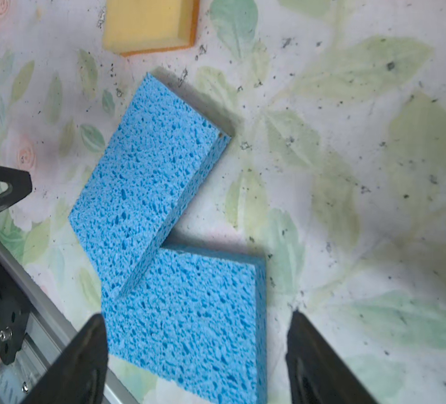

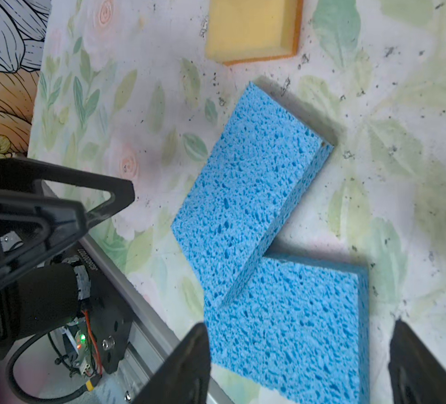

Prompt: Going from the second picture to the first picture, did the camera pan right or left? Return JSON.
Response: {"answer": "right"}

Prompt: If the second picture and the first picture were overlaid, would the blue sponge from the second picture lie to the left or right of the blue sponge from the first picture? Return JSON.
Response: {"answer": "right"}

